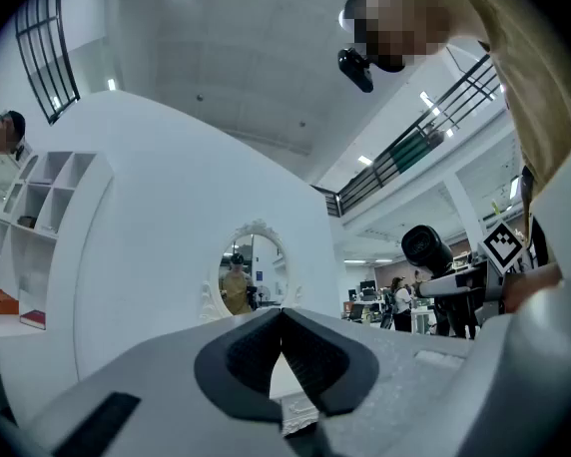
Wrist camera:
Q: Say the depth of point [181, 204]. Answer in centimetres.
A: 90.2 cm
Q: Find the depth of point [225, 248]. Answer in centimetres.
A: 92.0 cm
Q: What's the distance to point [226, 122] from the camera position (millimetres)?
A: 3982 mm
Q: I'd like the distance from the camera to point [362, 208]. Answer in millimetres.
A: 3438 mm
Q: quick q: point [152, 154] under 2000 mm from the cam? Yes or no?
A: yes
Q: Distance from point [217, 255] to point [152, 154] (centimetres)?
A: 104.3 cm
